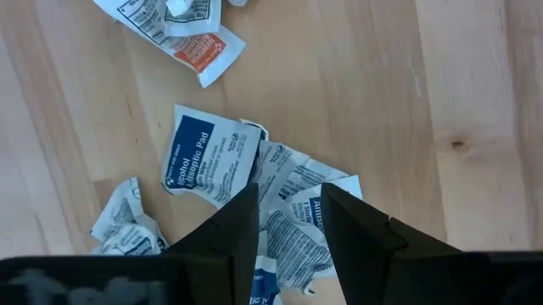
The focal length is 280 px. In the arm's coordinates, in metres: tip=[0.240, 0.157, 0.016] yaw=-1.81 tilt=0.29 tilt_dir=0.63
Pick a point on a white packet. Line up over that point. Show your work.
White packet: pixel (214, 143)
Going straight down, the gripper lands at: (302, 183)
Offset right in the image ≈ -0.041 m
Offset up in the image ≈ 0.017 m
Image right, in the arm's axes = (cos(yaw), sin(yaw)) = (cos(-1.81), sin(-1.81)) = (-0.237, -0.972)
Image up, in the arm's axes = (-sin(yaw), cos(yaw)) = (0.972, -0.237)
Move = offset right × image right + offset up × image up = -0.041 × (-0.237, -0.972) + 0.017 × (0.972, -0.237) = (0.026, 0.036) m
Target = tip + move = (0.240, 0.157) + (0.026, 0.036) = (0.266, 0.193) m
Distance to move = √(0.026² + 0.036²) = 0.044 m
Lined up before the move (within 0.02 m)? 0.044 ≥ 0.02, so no
